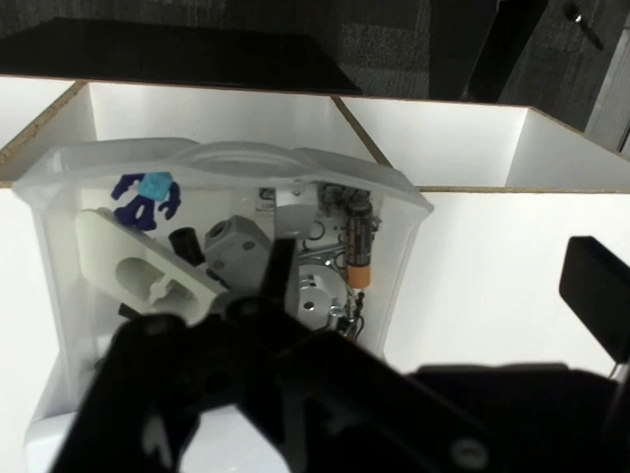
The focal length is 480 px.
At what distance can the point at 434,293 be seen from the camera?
454 mm

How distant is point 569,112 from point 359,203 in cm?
125.3

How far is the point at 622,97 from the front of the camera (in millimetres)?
1183

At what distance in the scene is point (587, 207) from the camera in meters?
0.436

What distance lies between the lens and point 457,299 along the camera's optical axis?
18.15 inches

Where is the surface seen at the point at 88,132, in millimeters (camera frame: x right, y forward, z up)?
(-252, 563, 116)

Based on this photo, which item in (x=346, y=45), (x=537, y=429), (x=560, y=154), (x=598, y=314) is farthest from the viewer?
(x=346, y=45)

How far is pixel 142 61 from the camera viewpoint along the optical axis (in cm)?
73.8

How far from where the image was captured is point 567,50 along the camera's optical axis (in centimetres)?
117.6

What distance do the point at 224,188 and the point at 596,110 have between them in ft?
4.438

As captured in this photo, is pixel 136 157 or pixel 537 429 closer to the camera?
pixel 537 429

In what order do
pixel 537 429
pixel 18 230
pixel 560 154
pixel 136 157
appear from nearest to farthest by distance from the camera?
pixel 537 429 < pixel 136 157 < pixel 18 230 < pixel 560 154

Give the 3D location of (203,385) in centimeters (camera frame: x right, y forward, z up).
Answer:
(-2.6, 11.4, -3.4)

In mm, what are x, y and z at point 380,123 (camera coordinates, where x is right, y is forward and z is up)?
(91, 654, 155)

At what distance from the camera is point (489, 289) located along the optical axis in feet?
1.512

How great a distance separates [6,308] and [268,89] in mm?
403

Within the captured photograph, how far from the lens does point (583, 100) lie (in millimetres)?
1239

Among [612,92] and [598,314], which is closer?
[598,314]

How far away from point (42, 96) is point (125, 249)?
1.438 feet

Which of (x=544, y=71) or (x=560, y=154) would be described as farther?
(x=544, y=71)

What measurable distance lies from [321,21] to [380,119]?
0.472 metres

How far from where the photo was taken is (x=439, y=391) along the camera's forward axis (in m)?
0.083

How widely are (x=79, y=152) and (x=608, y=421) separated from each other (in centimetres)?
22.0
